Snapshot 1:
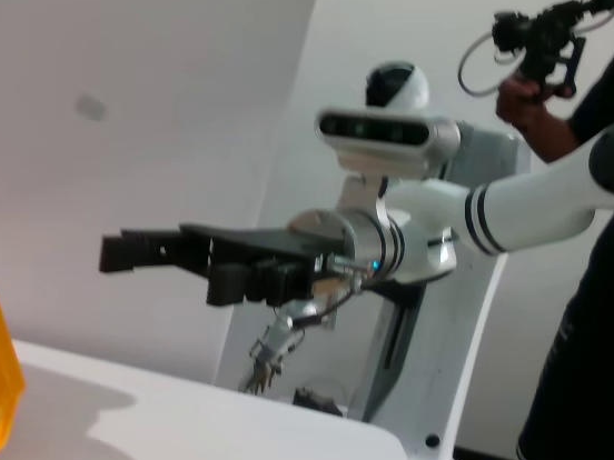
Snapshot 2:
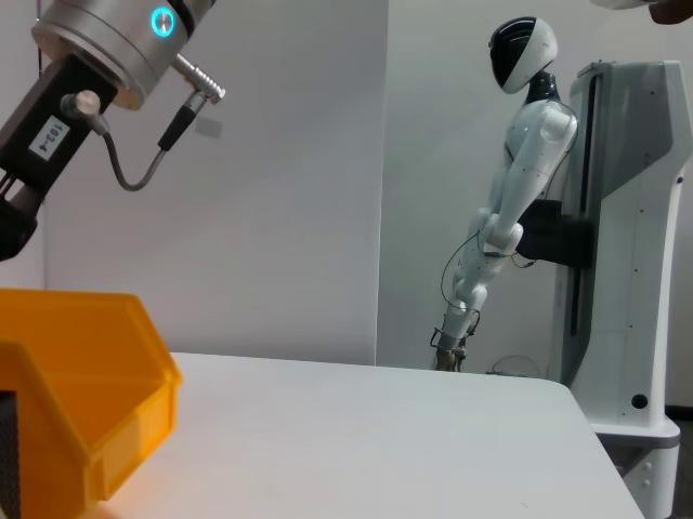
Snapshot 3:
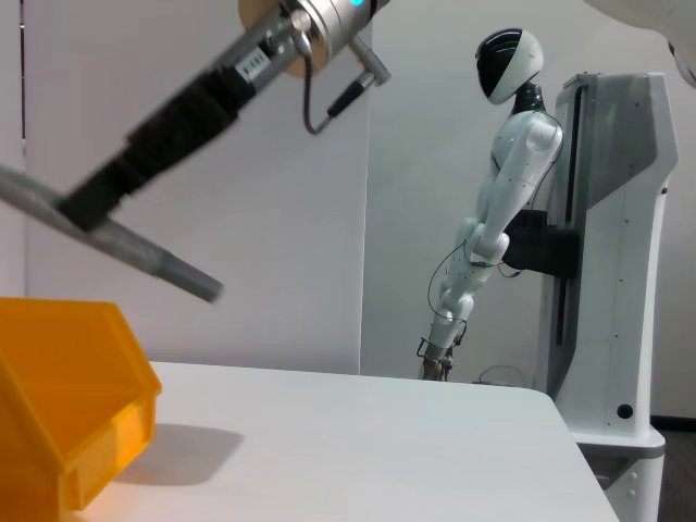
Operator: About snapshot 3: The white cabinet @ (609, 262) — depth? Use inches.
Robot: 73.1
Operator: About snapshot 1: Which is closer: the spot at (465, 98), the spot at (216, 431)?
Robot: spot at (216, 431)
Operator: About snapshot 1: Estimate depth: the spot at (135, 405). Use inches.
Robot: 24.1
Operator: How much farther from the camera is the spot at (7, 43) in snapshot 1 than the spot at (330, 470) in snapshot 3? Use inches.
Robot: 9.1
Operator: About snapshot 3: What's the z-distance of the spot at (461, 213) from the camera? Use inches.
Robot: 108.3
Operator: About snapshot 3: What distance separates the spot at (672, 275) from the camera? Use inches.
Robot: 105.9
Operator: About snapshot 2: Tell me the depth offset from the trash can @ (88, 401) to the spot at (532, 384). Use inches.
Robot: 8.6
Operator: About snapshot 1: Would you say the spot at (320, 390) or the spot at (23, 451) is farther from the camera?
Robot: spot at (320, 390)
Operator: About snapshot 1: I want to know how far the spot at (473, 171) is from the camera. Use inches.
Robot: 78.6
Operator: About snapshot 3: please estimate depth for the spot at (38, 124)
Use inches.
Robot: 30.4
